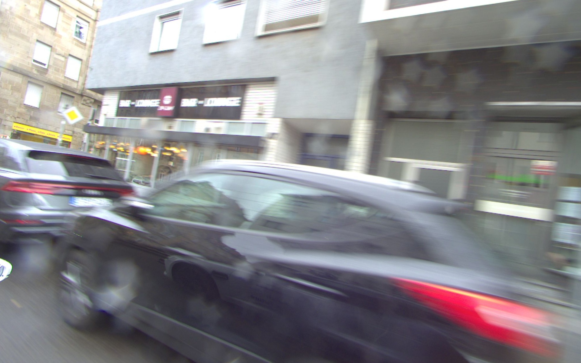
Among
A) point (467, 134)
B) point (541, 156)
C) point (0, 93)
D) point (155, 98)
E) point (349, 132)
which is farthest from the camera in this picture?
point (0, 93)

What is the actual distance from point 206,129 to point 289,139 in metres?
2.96

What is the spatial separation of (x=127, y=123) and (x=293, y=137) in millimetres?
7340

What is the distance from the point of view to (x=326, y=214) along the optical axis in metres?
1.90

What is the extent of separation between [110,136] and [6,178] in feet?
28.0

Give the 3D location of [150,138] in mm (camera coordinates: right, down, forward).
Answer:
(-4884, -1687, 10306)

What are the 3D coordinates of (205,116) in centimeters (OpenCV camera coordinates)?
(-269, -223, 936)

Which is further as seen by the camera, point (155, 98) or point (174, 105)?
point (155, 98)

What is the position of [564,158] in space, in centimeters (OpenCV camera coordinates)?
(471, -51, 516)

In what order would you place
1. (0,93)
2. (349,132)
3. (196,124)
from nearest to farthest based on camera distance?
(349,132) < (196,124) < (0,93)

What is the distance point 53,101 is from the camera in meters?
24.5

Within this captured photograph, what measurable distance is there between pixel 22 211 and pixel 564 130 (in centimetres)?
845

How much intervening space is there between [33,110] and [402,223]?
30918mm

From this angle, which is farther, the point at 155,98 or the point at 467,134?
the point at 155,98

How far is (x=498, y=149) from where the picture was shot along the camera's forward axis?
7.01 meters

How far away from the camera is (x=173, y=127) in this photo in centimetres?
1018

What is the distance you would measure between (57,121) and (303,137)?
1022 inches

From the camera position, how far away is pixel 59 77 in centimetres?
2459

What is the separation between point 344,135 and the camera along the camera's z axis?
315 inches

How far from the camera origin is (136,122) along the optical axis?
1132 cm

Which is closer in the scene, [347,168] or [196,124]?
[347,168]

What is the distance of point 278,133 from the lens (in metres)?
7.66

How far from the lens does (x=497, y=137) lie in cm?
705
